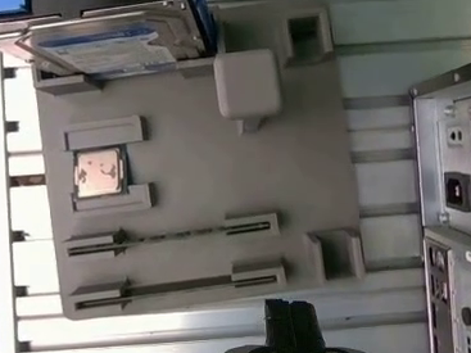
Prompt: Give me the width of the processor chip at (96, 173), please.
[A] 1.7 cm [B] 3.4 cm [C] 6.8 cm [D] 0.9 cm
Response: [B]

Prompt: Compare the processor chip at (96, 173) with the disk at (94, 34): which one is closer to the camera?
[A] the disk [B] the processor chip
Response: [A]

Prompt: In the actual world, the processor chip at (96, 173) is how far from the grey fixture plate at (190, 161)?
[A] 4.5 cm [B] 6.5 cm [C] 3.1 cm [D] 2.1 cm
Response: [B]

